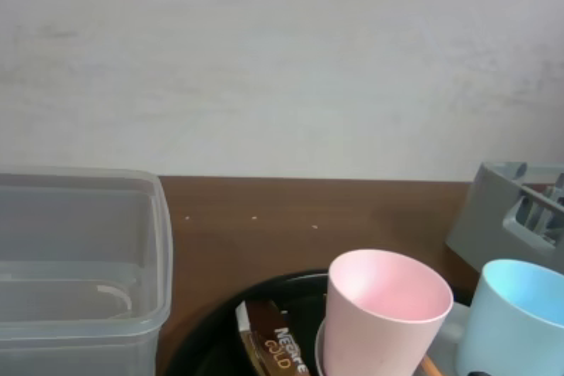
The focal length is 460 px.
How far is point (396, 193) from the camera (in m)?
0.666
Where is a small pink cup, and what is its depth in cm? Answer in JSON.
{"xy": [390, 294], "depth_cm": 32.4}
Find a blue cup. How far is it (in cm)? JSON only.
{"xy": [542, 339], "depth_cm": 27.9}
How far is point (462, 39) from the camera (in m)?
0.625
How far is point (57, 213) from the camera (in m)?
0.364
